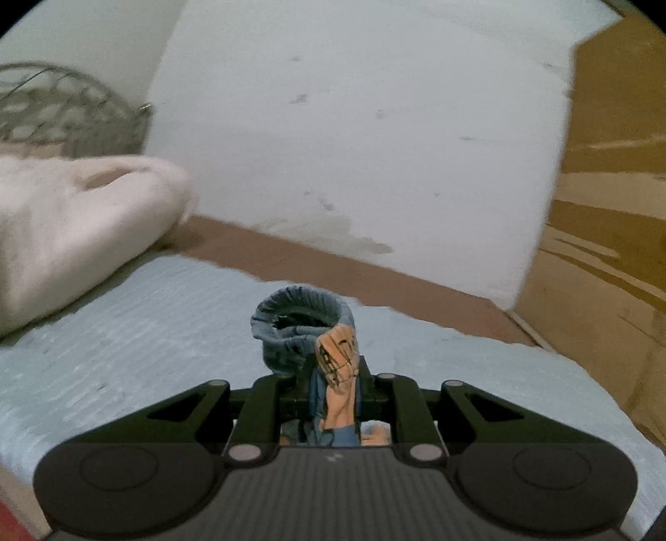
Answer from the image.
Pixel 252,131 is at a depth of 137 cm.
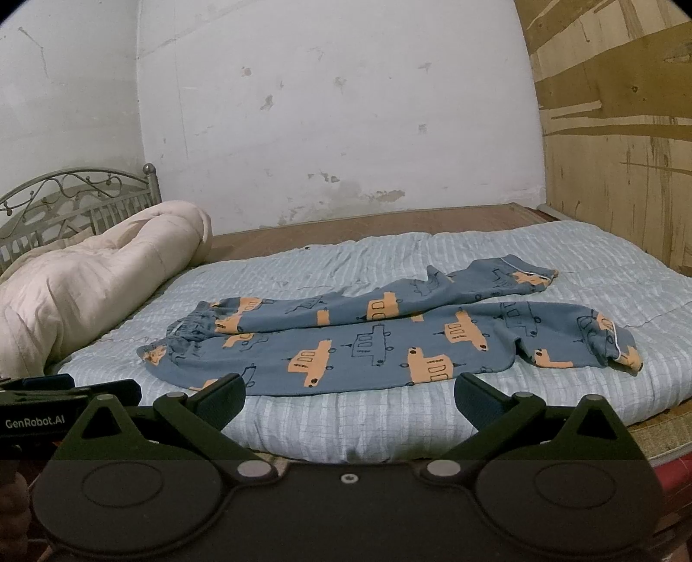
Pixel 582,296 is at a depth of 39 cm.
